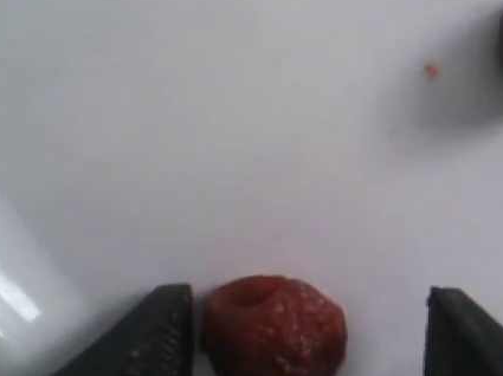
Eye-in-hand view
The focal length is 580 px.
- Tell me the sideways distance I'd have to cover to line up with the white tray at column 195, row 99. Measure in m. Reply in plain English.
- Measured left/right from the fingertips, the white tray sits 0.024 m to the left.
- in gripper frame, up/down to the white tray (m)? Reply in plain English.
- Viewed through the wrist-mounted camera, the white tray is displaced vertically from the gripper's boresight by 0.045 m up.
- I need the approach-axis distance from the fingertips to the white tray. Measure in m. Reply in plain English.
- The fingertips would draw level with the white tray after a forward move of 0.011 m.
